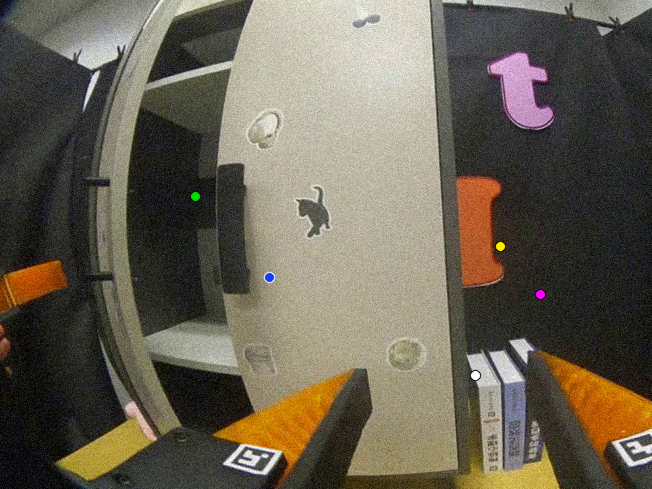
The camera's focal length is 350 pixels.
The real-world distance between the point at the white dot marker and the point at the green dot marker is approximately 63.3 cm.
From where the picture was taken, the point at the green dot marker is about 66.9 cm away.
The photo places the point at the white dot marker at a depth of 44.3 cm.
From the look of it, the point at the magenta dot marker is 69.5 cm from the camera.
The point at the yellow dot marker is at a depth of 71.7 cm.
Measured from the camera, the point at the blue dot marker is 33.9 cm away.
